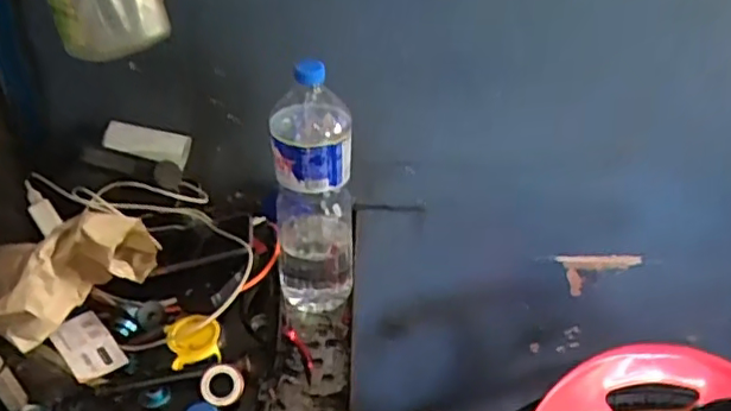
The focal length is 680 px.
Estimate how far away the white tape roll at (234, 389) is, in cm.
65.1
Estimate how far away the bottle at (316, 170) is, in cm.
78.8
